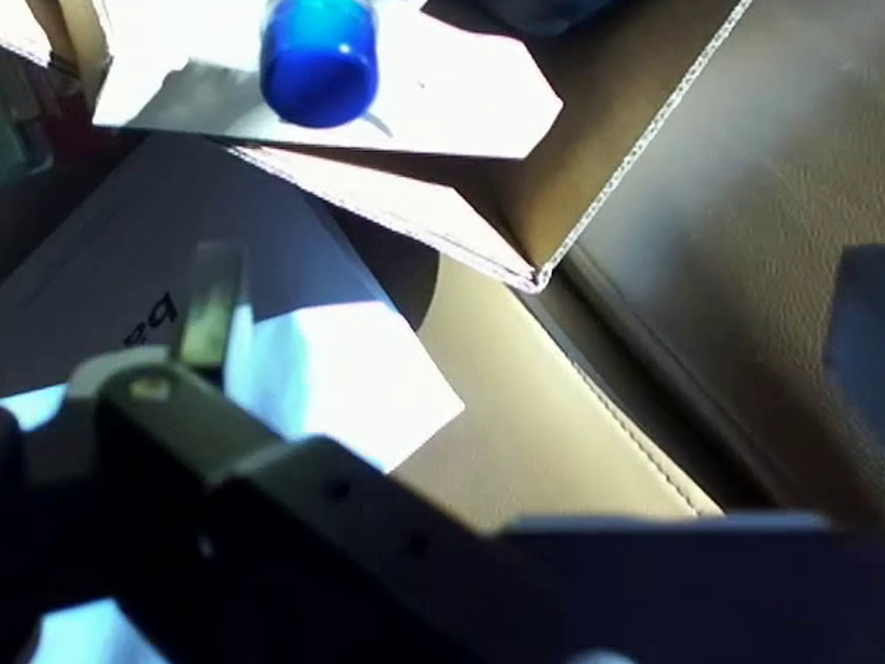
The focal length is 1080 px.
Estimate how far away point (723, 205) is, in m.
0.360
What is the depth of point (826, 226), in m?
0.333
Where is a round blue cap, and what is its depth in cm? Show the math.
Position in the image: (322, 34)
Edges: (260, 58), (375, 58)
Size in pixels = 375 − 260 = 115 px
True size ≈ 2.8 cm
Distance = focal length × true size ÷ size in pixels = 1080 × 2.8 ÷ 115 = 26.3 cm
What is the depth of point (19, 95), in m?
0.557
